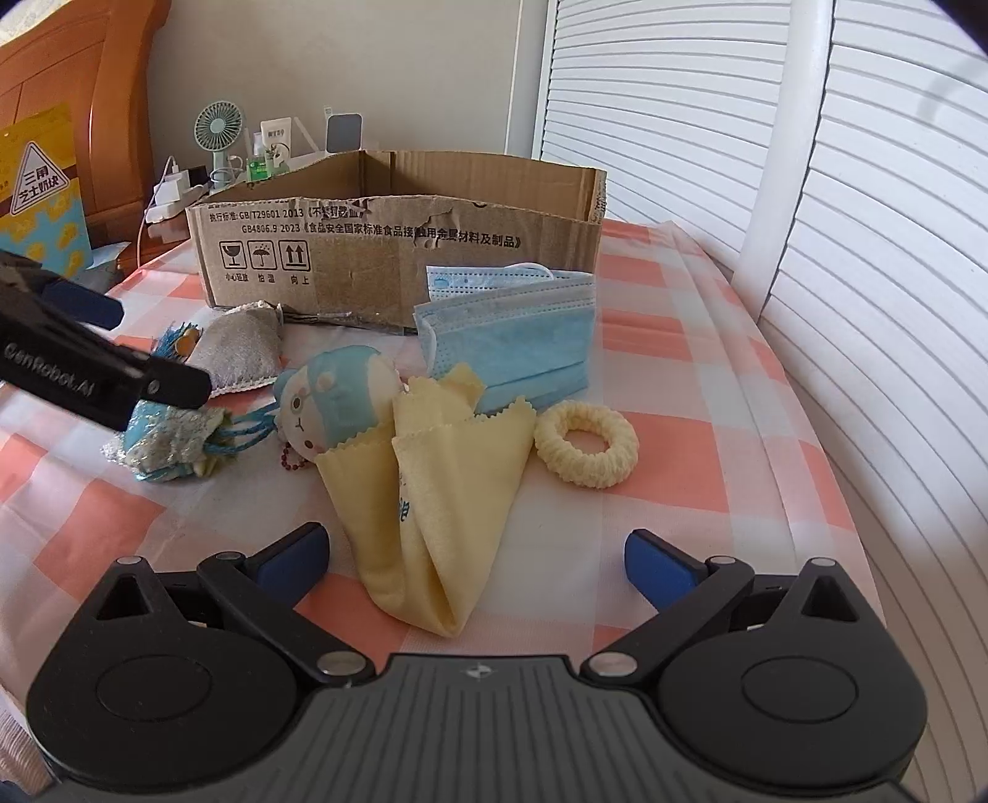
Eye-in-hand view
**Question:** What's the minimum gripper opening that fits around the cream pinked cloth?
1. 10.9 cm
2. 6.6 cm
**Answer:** 2

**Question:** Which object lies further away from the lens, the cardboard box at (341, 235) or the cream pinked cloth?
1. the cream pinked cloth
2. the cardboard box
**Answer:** 2

